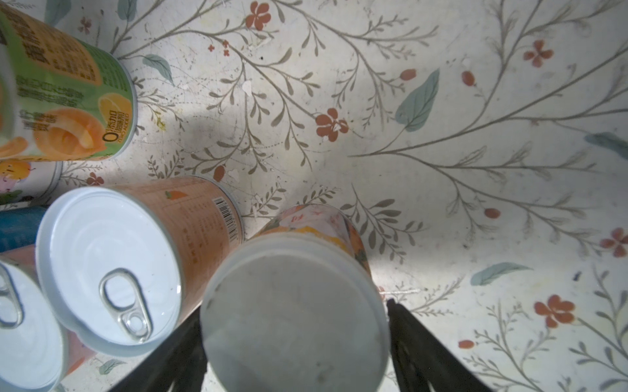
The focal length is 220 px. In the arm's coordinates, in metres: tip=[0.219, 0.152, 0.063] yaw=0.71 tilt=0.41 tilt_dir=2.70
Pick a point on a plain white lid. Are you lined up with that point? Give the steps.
Plain white lid: at (295, 325)
Going straight down, the gripper lands at: (300, 316)
Gap right in the image ≈ 0.003 m
Gap up in the image ≈ 0.012 m, ignoring height (the point only appears below the landing spot because of the viewpoint)
Image right, in the arm's axes = (cos(yaw), sin(yaw)) = (cos(0.71), sin(0.71)) = (0.758, 0.652)
Image up, in the arm's axes = (-sin(yaw), cos(yaw)) = (-0.652, 0.758)
Move = gap right × image right + gap up × image up = 0.003 × (0.758, 0.652) + 0.012 × (-0.652, 0.758) = (-0.006, 0.011) m
Goal = tip + move = (0.219, 0.152) + (-0.006, 0.011) = (0.213, 0.163) m
Distance to move = √((-0.006)² + 0.011²) = 0.013 m
Lined up (within 0.02 m)? 0.013 < 0.02, so yes
